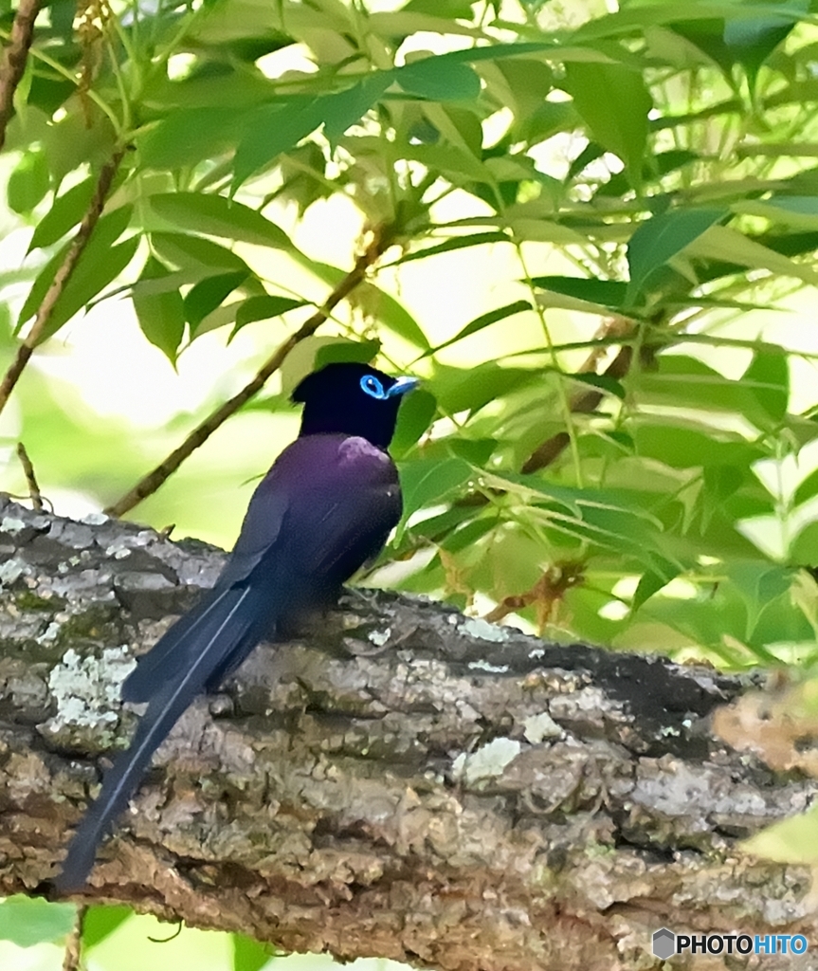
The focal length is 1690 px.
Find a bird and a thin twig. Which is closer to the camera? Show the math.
Bird: at (267, 568), depth ≈ 58.9 cm
Thin twig: at (256, 381), depth ≈ 72.1 cm
Compare the depths: 58.9 < 72.1
Closer to the camera: bird
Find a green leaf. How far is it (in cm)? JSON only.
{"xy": [218, 218], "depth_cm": 66.2}
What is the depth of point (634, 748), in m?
0.566
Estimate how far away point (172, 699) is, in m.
0.549
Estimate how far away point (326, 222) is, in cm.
95.5
